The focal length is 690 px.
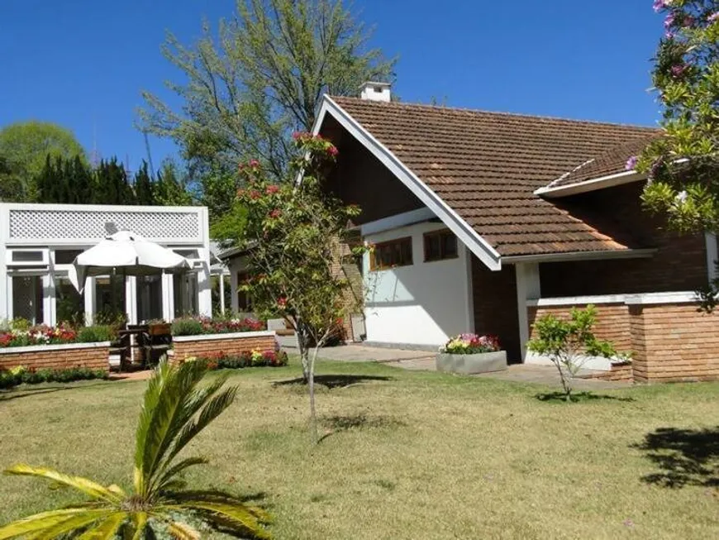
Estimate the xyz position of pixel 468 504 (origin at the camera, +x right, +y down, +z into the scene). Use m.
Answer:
(0.79, 1.70, 4.99)

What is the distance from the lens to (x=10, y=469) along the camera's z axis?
14.5ft

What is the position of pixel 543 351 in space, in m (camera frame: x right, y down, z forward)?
(2.43, 1.08, 9.07)

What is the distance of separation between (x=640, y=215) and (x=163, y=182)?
24.0 m

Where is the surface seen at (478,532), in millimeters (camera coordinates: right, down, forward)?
(765, 1696, 4430)

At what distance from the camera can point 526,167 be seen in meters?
16.2

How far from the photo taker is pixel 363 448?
6688mm

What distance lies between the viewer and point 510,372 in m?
12.3

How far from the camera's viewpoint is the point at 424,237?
16609 mm

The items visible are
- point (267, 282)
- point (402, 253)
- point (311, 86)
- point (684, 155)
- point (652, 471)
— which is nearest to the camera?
point (684, 155)

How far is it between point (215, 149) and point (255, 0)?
282 inches

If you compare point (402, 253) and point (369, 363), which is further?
point (402, 253)

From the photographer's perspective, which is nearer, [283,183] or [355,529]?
[355,529]

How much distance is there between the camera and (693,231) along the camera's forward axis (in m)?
4.88

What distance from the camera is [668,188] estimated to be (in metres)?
4.51

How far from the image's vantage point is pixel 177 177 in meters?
36.1

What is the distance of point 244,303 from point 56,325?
40.9 feet

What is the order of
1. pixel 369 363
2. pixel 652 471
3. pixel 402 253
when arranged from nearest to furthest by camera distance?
pixel 652 471 < pixel 369 363 < pixel 402 253

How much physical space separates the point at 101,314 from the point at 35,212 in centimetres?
314

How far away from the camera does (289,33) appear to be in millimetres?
31703

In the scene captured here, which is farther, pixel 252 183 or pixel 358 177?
pixel 358 177

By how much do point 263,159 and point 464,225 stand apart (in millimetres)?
21622

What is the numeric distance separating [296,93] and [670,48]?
29114 mm
